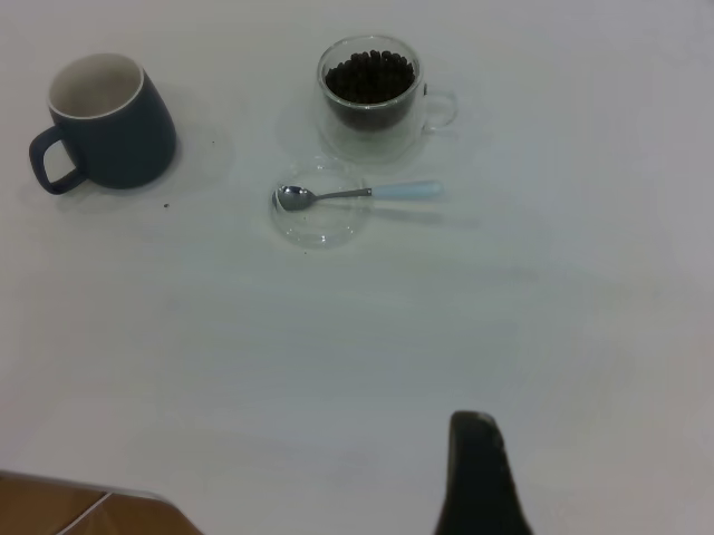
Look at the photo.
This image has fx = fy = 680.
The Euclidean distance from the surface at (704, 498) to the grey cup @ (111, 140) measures 503 millimeters.
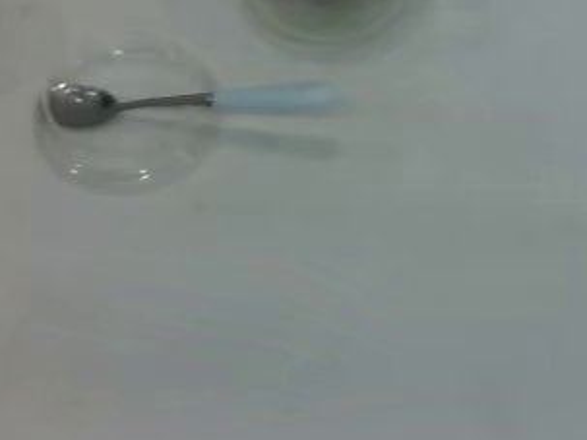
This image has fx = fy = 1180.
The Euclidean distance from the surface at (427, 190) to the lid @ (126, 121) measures 150 millimeters.
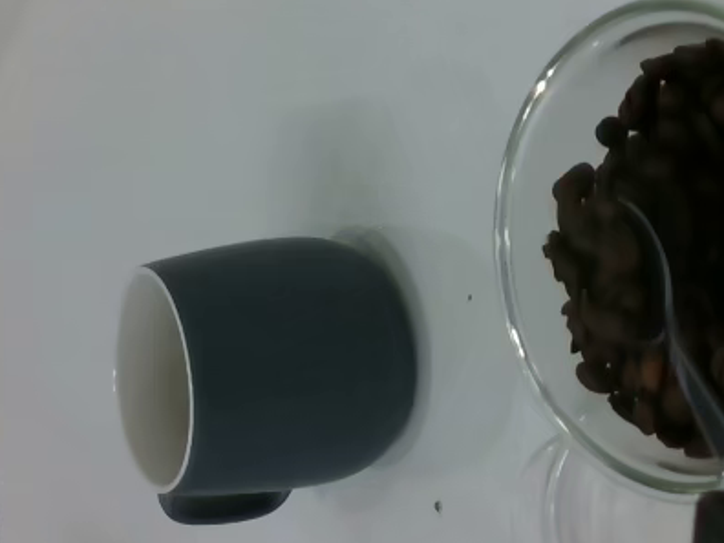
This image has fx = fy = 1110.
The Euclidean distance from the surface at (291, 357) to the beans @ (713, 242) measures 191 millimeters.
